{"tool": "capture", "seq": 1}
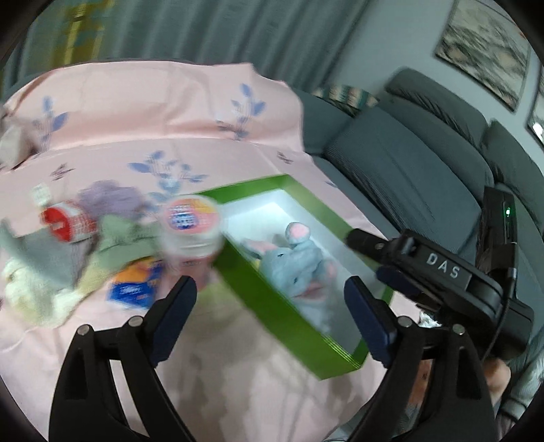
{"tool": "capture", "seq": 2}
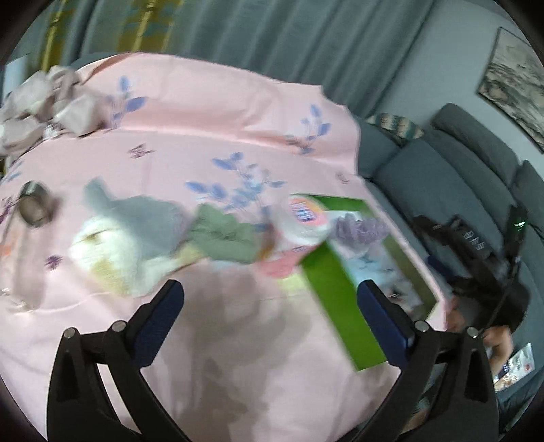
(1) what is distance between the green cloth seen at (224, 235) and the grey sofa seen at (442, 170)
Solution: 0.899 m
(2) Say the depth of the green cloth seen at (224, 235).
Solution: 0.255 m
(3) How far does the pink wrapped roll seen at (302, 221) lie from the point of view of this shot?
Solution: 0.214 m
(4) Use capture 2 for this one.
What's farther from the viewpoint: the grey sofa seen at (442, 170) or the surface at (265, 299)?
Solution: the grey sofa seen at (442, 170)
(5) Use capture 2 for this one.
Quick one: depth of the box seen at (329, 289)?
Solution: 0.249 m
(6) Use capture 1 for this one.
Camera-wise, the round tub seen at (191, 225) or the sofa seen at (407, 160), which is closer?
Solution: the round tub
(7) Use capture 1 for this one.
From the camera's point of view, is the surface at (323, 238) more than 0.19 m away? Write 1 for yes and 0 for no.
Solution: 1
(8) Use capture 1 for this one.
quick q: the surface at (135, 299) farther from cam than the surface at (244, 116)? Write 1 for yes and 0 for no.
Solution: 0
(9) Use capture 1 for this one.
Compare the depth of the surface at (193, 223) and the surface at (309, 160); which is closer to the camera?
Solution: the surface at (193, 223)
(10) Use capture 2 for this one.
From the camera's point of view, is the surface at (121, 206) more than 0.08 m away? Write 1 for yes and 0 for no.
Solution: 1
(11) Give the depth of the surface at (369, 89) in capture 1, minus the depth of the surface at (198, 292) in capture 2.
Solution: 0.778 m
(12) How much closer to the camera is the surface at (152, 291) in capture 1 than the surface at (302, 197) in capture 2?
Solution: 0.070 m
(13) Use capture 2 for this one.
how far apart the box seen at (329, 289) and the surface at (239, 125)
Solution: 0.495 m
